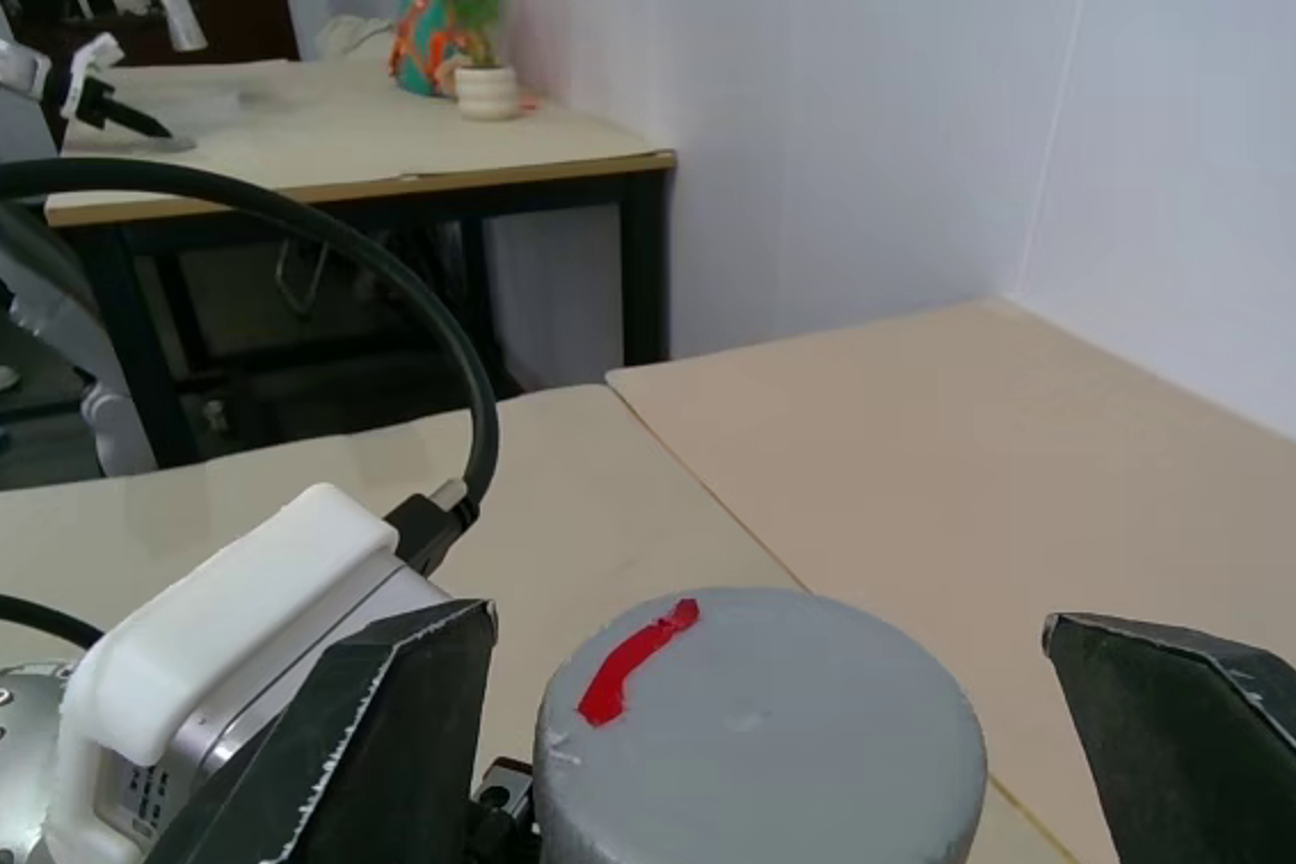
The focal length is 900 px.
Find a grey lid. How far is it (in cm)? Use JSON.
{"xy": [771, 817], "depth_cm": 7.4}
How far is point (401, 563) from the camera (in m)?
0.129
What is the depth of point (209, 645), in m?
0.106
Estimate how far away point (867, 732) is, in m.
0.084
